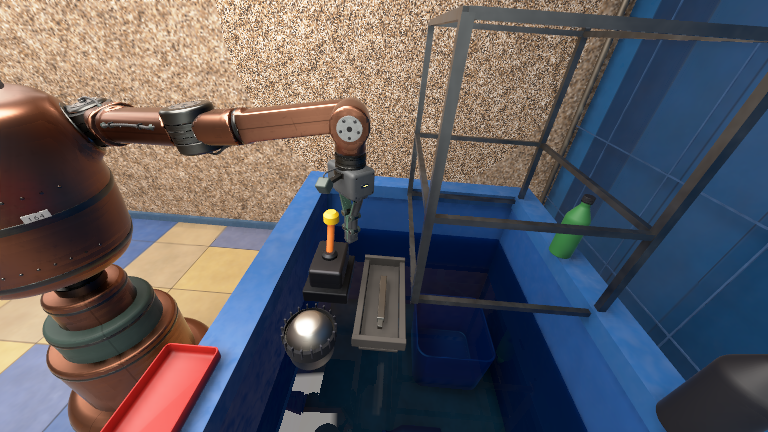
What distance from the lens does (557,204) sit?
195.6 cm

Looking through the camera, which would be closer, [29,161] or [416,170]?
[29,161]

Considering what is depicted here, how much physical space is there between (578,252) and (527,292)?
25.7 cm

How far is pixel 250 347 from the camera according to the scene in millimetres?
630

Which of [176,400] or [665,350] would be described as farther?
[665,350]

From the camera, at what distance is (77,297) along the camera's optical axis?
0.888 m

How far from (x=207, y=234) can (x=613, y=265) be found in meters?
2.762

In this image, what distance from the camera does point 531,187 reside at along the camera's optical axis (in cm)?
204.5

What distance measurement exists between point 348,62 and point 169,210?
76.85 inches

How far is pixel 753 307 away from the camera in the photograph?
887 mm

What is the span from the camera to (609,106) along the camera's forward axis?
1553 millimetres

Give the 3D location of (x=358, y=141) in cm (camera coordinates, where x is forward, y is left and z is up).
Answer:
(51.0, 4.7, 13.7)

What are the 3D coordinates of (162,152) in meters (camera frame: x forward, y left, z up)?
(2.050, 1.642, 0.471)

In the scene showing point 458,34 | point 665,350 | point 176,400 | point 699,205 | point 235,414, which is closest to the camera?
point 458,34

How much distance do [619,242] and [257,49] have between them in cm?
226.9

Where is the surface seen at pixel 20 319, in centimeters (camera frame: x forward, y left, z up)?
(155.3, 204.0, -58.1)

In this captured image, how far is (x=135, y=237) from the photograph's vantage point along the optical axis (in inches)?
85.66

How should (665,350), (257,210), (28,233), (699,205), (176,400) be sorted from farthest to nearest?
1. (257,210)
2. (665,350)
3. (699,205)
4. (28,233)
5. (176,400)

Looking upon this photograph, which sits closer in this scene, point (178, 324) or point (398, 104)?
point (178, 324)

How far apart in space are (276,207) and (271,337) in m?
1.647

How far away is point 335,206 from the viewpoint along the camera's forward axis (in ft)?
4.432

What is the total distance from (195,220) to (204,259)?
0.518 metres

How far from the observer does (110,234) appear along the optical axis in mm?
809
